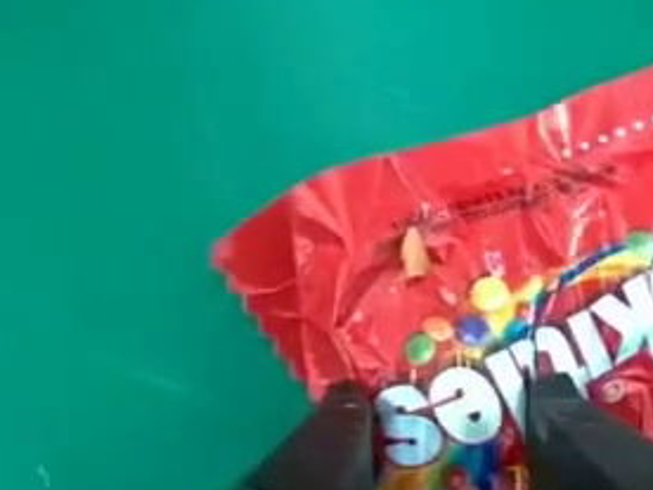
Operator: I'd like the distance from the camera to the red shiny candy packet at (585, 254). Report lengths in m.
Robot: About 0.104m.
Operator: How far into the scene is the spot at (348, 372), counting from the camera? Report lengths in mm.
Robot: Close to 104mm.
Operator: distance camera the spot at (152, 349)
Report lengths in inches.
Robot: Maybe 4.2in.
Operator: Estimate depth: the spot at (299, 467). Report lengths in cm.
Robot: 7.7cm.
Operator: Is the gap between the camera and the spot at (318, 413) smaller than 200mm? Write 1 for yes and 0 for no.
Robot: 1
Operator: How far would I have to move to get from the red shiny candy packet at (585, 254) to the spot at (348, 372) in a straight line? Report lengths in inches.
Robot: Around 1.4in, point to point.
